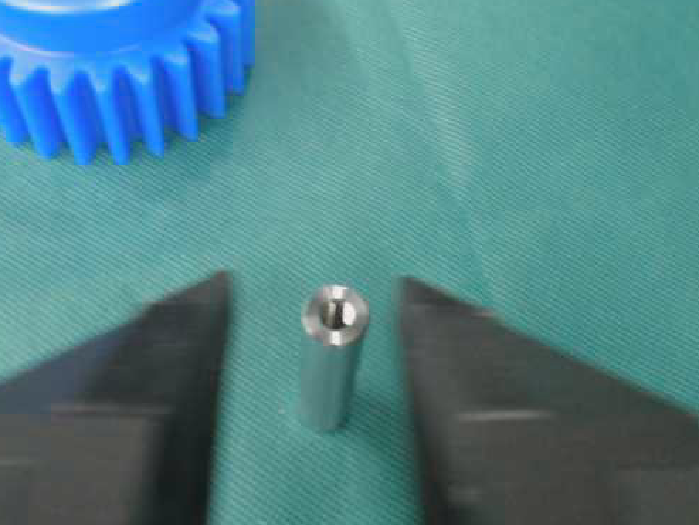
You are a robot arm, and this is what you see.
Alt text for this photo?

A metal cylinder with a hole in its top stands between dark gripper fingers on a green surface, with a blue gear nearby.

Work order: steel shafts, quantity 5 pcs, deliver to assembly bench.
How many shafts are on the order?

5 pcs

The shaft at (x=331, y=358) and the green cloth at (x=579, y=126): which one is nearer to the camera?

the shaft

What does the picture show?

It shows a gripper's dark fingers on either side of an upright metal cylinder on a green surface, with part of a blue toothed gear at the upper left.

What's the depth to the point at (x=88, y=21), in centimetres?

roughly 19.8 cm

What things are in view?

In view are a blue gear, a small metal cylinder, two blurry dark gripper fingers and a green cloth-like surface.

